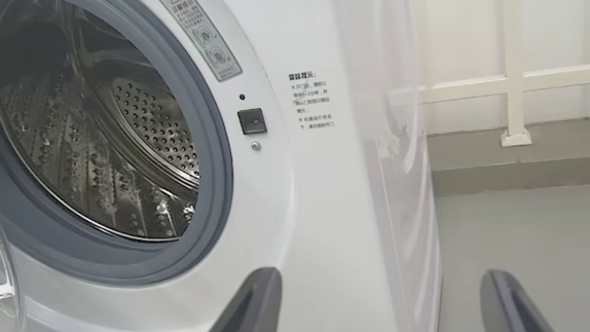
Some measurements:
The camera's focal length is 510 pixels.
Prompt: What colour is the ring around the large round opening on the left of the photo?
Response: The ring around the opening is grey.

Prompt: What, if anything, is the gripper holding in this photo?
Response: Nothing

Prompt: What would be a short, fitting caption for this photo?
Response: An open front-loading washing machine

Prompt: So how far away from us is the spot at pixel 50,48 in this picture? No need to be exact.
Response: Approximately 28 in

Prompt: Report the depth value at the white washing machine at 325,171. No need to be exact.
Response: Approximately 16 in

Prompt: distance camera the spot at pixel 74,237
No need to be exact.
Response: Approximately 23 in

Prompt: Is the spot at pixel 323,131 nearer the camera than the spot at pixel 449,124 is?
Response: Yes

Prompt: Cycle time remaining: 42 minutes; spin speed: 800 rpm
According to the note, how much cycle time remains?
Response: There are 42 minutes of cycle time remaining.

